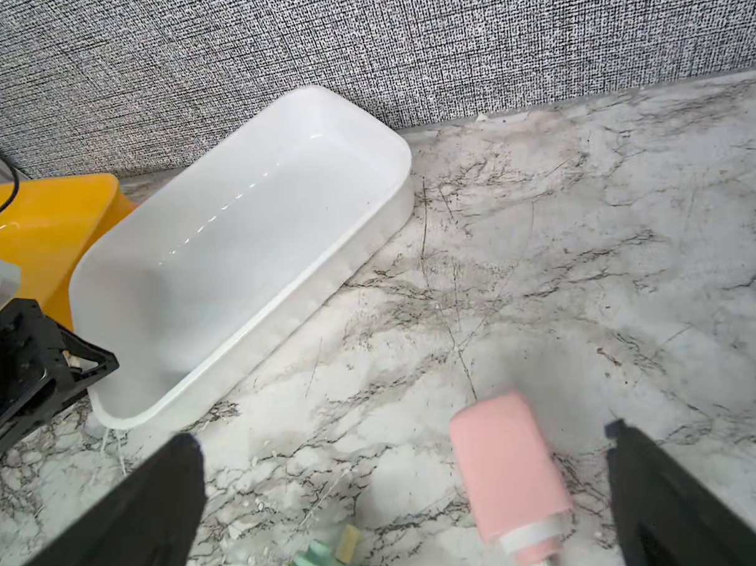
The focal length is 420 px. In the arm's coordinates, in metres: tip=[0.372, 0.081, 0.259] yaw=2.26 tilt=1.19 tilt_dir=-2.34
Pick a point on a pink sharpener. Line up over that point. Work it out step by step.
Pink sharpener: at (520, 504)
Where the gripper would land: (495, 543)
Offset right in the picture ~ 0.016 m
Offset up in the picture ~ 0.015 m
Picture right, in the arm's axes = (cos(yaw), sin(yaw)) = (cos(2.26), sin(2.26)) = (-0.636, 0.772)
Picture up, in the arm's axes = (-sin(yaw), cos(yaw)) = (-0.772, -0.636)
Move = offset right * picture right + offset up * picture up = 0.016 * (-0.636, 0.772) + 0.015 * (-0.772, -0.636) = (-0.022, 0.003) m
New position = tip + move = (0.372, 0.081) + (-0.022, 0.003) = (0.350, 0.084) m
Distance to move = sqrt((-0.022)**2 + 0.003**2) = 0.022 m
Lined up to begin with (within 0.02 m)? 0.022 >= 0.02, so no
